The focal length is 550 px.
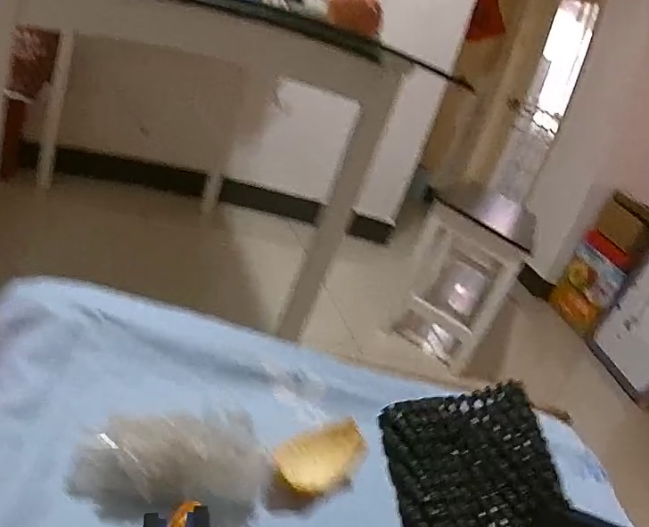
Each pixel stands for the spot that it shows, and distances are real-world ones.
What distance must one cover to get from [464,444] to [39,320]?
26.2cm

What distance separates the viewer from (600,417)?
6.349 ft

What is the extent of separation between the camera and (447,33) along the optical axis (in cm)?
209.1

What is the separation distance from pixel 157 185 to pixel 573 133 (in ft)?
7.317

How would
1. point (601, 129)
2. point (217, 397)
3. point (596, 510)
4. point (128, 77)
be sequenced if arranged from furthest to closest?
point (601, 129) → point (128, 77) → point (596, 510) → point (217, 397)

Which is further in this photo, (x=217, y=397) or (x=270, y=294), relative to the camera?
(x=270, y=294)

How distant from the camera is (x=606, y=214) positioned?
265.9cm

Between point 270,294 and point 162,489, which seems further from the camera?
point 270,294

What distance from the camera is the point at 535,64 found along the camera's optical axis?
132.62 inches

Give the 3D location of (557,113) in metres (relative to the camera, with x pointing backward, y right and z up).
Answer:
(-3.121, 1.479, 0.974)

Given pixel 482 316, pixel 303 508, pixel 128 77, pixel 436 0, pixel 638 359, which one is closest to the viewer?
pixel 303 508

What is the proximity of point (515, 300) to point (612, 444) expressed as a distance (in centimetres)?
97.4

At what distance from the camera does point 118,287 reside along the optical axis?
1333 millimetres

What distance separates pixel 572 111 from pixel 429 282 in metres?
1.520

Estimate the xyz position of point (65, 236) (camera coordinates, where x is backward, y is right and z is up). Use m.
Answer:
(-1.470, -0.736, 0.100)

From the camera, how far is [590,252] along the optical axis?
2688 millimetres

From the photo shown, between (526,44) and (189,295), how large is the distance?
302.8cm

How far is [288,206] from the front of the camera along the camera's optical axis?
2.221 metres

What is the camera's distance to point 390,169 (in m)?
2.317

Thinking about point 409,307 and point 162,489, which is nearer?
point 162,489

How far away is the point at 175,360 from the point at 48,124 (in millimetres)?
1644

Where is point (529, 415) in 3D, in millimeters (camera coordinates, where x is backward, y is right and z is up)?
(-243, 101, -65)

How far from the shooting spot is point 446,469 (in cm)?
22.8
